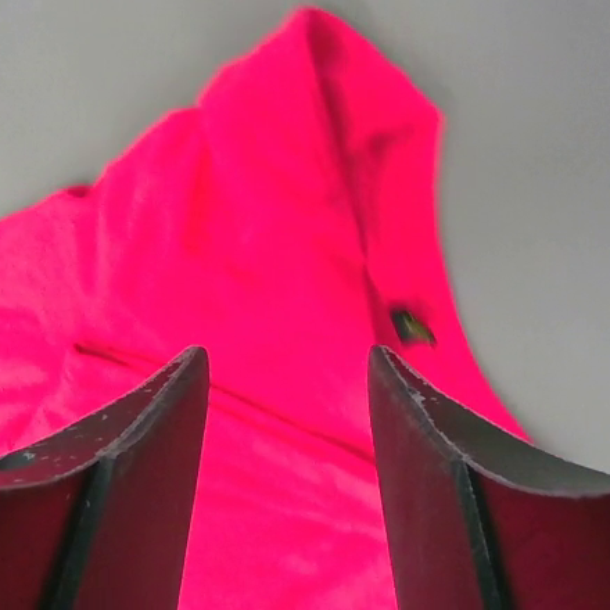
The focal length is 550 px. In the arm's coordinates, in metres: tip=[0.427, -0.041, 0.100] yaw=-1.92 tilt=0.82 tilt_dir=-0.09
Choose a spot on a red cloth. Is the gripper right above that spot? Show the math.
Red cloth: pixel (259, 232)
Going straight down, the gripper lands at: (340, 315)
Offset right in the image ≈ -0.034 m
Offset up in the image ≈ 0.033 m
Image right, in the arm's axes = (cos(yaw), sin(yaw)) = (cos(-1.92), sin(-1.92)) = (-0.342, -0.940)
Image up, in the arm's axes = (-sin(yaw), cos(yaw)) = (0.940, -0.342)
Move = offset right × image right + offset up × image up = -0.034 × (-0.342, -0.940) + 0.033 × (0.940, -0.342) = (0.043, 0.021) m
New position = tip + move = (0.427, -0.041) + (0.043, 0.021) = (0.470, -0.020) m
Length of the move = √(0.043² + 0.021²) = 0.048 m
Lined up (within 0.02 m)? 0.048 ≥ 0.02, so no
